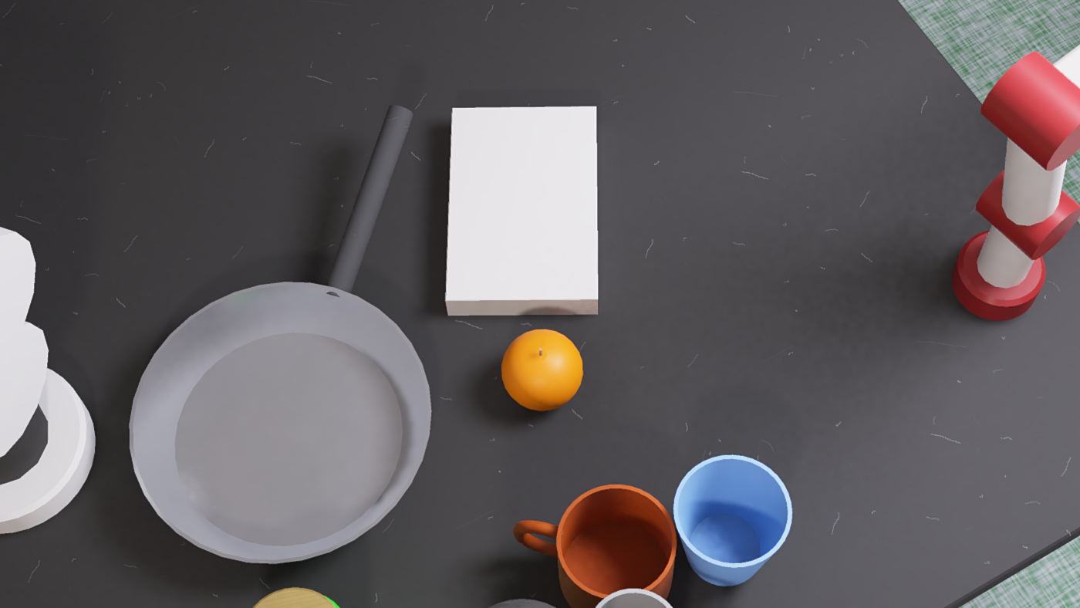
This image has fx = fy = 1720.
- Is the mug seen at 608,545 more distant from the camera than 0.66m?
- yes
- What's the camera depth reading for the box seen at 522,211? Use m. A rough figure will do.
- 1.5m
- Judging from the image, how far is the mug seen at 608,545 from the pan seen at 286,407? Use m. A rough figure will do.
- 0.3m
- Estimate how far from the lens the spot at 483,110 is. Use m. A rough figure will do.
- 1.5m
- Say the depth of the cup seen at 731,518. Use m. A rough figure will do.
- 1.4m
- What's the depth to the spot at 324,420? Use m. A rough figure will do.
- 1.4m
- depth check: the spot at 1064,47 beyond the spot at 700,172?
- yes
